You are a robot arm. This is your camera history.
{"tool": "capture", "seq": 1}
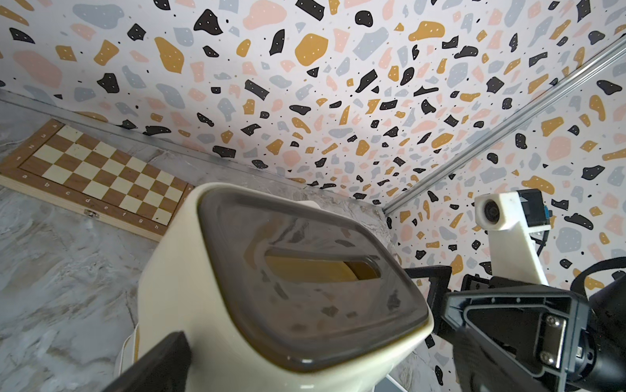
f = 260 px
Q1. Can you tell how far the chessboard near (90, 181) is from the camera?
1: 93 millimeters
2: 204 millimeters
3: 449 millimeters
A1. 3: 449 millimeters

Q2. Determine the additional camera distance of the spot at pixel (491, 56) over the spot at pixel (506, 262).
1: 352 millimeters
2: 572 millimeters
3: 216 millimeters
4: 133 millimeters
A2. 1: 352 millimeters

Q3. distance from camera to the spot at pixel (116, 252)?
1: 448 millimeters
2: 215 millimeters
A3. 1: 448 millimeters

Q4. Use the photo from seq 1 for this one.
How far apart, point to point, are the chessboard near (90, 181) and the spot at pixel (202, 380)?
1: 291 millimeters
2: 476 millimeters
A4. 2: 476 millimeters

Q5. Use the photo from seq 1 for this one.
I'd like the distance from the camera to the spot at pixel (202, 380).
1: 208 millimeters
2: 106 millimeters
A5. 2: 106 millimeters

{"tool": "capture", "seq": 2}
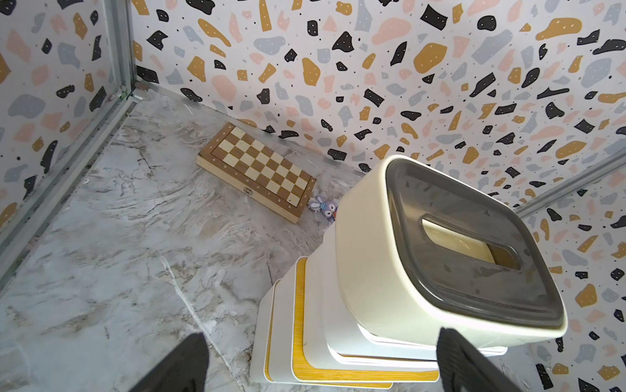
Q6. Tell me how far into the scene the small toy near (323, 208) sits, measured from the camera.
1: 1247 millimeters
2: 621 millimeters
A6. 2: 621 millimeters

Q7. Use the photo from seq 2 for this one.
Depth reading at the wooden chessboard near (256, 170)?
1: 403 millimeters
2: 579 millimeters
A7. 2: 579 millimeters

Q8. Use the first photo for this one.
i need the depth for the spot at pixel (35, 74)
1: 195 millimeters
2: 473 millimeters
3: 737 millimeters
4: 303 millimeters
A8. 2: 473 millimeters

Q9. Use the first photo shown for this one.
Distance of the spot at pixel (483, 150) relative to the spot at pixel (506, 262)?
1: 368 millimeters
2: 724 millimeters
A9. 2: 724 millimeters

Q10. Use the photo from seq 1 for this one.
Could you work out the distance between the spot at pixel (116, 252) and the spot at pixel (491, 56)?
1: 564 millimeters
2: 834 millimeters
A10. 2: 834 millimeters

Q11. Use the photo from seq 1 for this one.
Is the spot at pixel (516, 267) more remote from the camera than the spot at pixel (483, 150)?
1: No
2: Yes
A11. 1: No

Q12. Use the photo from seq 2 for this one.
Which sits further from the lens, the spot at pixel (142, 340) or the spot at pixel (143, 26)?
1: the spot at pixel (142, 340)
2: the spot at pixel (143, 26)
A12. 2: the spot at pixel (143, 26)

